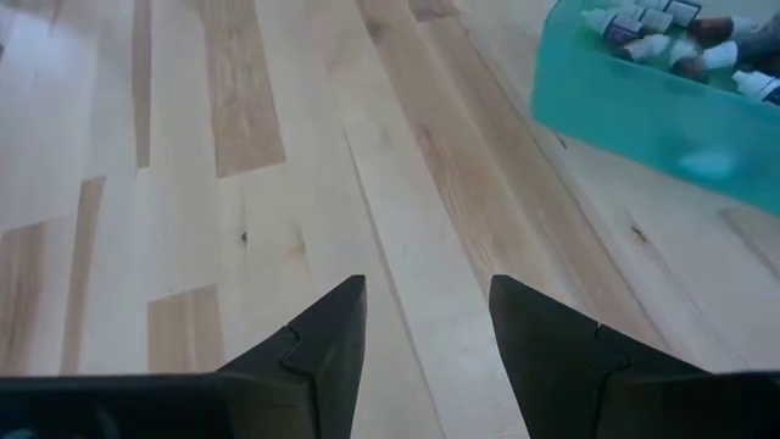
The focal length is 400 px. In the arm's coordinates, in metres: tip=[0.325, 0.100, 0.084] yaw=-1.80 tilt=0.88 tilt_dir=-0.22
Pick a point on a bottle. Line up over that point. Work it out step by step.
Bottle: at (757, 84)
Going straight down, the gripper lands at: (416, 360)
Offset right in the image ≈ 0.237 m
Offset up in the image ≈ 0.176 m
Image right, in the arm's axes = (cos(yaw), sin(yaw)) = (cos(-1.80), sin(-1.80)) = (-0.227, -0.974)
Image up, in the arm's axes = (-sin(yaw), cos(yaw)) = (0.974, -0.227)
Move = offset right × image right + offset up × image up = 0.237 × (-0.227, -0.974) + 0.176 × (0.974, -0.227) = (0.118, -0.271) m
Target = tip + move = (0.325, 0.100) + (0.118, -0.271) = (0.443, -0.171) m
Length of the move = √(0.118² + (-0.271)²) = 0.296 m
Lined up before moving (within 0.02 m)? 0.296 ≥ 0.02, so no
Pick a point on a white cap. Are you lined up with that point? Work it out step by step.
White cap: at (719, 56)
Going straight down, the gripper lands at: (416, 360)
Offset right in the image ≈ 0.222 m
Offset up in the image ≈ 0.202 m
Image right, in the arm's axes = (cos(yaw), sin(yaw)) = (cos(-1.80), sin(-1.80)) = (-0.227, -0.974)
Image up, in the arm's axes = (-sin(yaw), cos(yaw)) = (0.974, -0.227)
Move = offset right × image right + offset up × image up = 0.222 × (-0.227, -0.974) + 0.202 × (0.974, -0.227) = (0.146, -0.262) m
Target = tip + move = (0.325, 0.100) + (0.146, -0.262) = (0.471, -0.162) m
Length of the move = √(0.146² + (-0.262)²) = 0.300 m
Lined up (within 0.02 m)? 0.300 ≥ 0.02, so no
